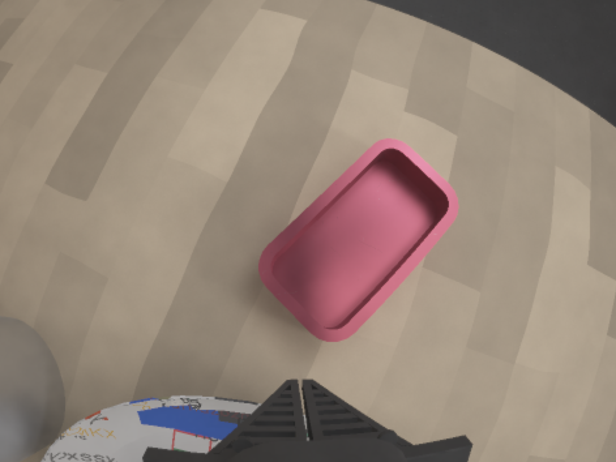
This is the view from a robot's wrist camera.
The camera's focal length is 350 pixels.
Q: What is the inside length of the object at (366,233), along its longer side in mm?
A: 91
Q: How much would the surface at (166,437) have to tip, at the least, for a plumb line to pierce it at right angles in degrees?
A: 1
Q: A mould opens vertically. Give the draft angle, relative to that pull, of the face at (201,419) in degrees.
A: 52
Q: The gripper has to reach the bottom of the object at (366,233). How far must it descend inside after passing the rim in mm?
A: 17
